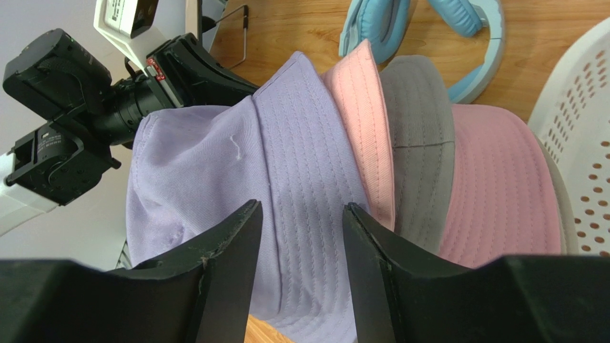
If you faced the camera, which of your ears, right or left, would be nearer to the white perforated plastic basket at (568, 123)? left
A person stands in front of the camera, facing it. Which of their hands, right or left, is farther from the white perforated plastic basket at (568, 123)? right
